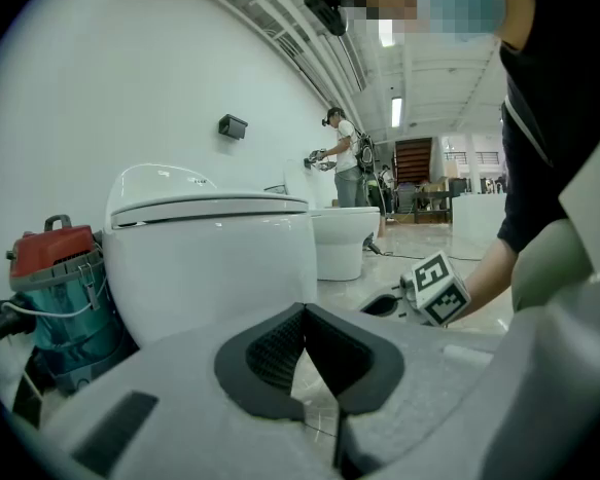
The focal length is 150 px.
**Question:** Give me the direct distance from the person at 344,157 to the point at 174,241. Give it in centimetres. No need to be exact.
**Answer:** approximately 156 centimetres

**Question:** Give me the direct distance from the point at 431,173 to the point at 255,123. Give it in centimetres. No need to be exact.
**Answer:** approximately 602 centimetres

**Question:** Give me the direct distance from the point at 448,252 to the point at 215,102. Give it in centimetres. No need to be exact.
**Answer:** approximately 226 centimetres

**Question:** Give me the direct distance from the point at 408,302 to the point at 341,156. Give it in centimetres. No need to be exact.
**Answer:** approximately 150 centimetres

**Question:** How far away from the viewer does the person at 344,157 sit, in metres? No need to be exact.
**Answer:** approximately 1.35 metres

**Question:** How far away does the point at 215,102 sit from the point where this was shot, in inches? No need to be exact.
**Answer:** approximately 30 inches

